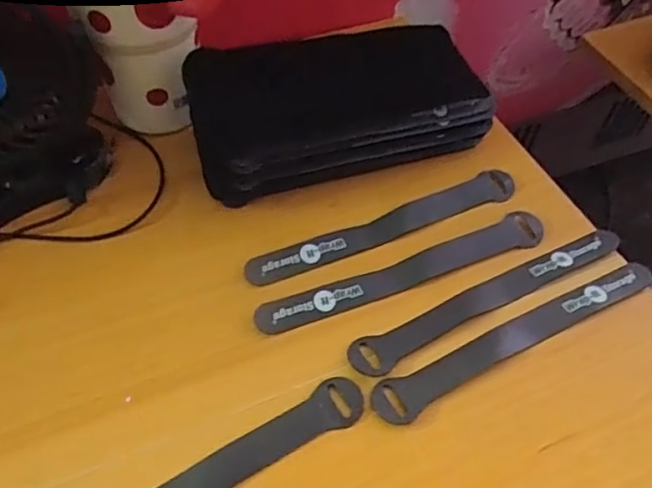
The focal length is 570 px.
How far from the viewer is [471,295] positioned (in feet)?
1.14

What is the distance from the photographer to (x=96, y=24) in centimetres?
34.4

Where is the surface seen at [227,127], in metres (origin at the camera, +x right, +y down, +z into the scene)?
(-0.063, -0.075, 0.367)

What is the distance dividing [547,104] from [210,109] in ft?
1.73

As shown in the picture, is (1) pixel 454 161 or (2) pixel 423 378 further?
(1) pixel 454 161

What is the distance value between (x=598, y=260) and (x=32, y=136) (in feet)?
1.19

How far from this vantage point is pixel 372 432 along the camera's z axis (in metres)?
0.30

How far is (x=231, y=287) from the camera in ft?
1.14

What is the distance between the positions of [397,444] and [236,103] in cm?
22.7

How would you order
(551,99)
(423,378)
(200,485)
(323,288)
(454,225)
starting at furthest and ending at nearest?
(551,99) > (454,225) > (323,288) > (423,378) > (200,485)

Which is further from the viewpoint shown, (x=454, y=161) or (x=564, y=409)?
(x=454, y=161)

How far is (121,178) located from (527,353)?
0.949 ft

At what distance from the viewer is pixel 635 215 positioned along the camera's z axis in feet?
3.55

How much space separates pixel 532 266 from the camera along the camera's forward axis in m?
0.36

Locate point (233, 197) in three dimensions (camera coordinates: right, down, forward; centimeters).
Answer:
(-6.0, -3.0, 37.3)

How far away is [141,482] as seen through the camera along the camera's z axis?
0.28 meters

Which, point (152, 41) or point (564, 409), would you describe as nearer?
point (564, 409)

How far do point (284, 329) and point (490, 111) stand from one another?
0.21 metres

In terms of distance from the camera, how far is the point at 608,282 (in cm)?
35.8

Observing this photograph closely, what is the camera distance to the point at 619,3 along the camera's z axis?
24.72 inches

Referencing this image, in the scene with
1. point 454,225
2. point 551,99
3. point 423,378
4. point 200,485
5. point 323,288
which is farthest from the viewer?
point 551,99

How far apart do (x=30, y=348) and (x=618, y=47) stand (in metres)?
0.55

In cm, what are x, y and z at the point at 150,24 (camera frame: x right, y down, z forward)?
(-10.7, -13.4, 34.7)
